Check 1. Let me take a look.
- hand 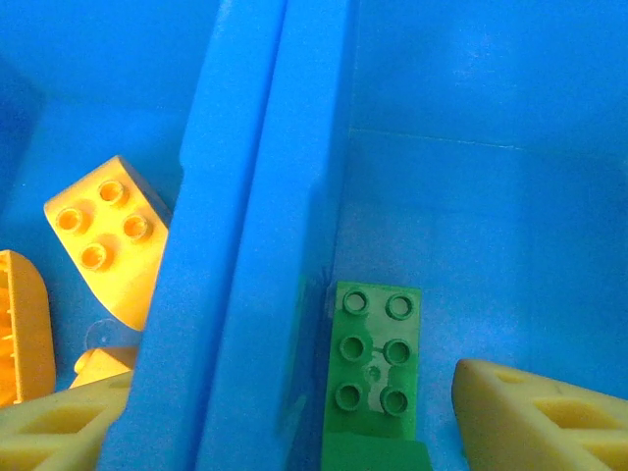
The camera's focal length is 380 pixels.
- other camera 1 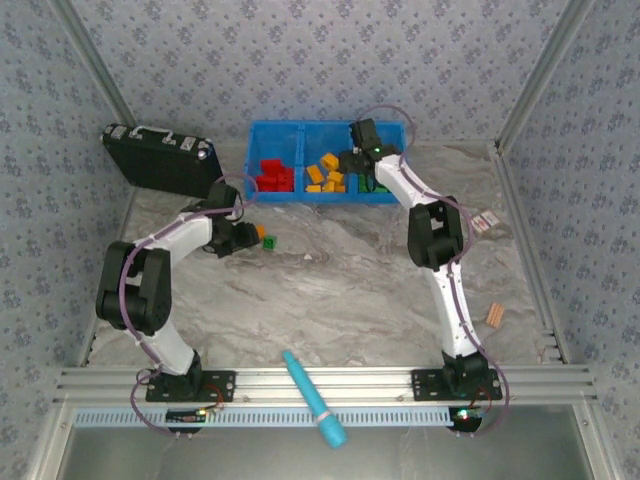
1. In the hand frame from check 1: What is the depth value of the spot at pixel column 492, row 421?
0.063 m or so.
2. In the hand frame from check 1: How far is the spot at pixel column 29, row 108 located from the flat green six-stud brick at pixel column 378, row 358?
It's about 0.197 m.
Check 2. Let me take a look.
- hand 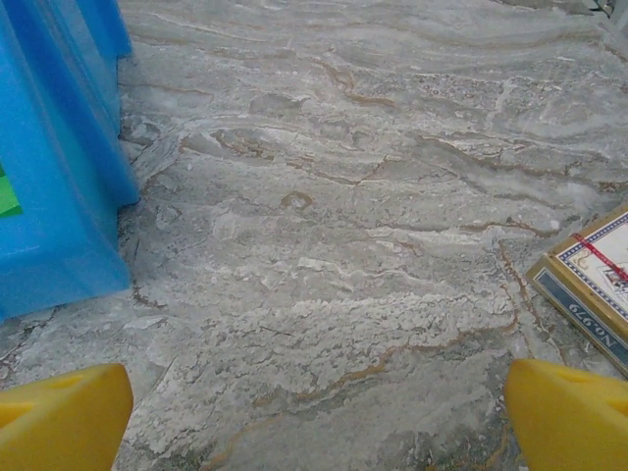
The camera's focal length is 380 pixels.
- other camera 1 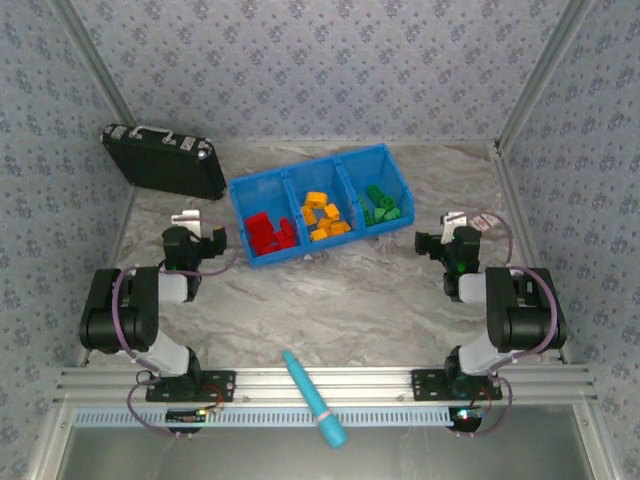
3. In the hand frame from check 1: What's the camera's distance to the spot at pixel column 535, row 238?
0.156 m, roughly.
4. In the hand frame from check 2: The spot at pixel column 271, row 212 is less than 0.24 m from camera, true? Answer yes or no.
yes
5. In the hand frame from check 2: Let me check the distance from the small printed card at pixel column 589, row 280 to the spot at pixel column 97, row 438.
The distance is about 0.165 m.
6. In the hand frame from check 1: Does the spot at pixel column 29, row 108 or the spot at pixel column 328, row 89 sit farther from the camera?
The spot at pixel column 29, row 108 sits farther back.
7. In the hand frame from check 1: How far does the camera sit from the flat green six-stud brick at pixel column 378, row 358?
Roughly 0.098 m from the viewpoint.
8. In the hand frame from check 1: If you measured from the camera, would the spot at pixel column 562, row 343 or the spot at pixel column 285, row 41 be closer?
The nearer one is the spot at pixel column 285, row 41.
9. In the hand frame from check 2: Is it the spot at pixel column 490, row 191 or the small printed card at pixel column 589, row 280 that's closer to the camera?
The small printed card at pixel column 589, row 280 is in front.
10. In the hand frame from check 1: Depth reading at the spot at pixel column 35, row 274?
That's 0.155 m.
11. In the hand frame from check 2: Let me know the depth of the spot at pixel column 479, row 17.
0.299 m or so.
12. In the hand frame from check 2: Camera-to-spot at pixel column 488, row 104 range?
Approximately 0.234 m.
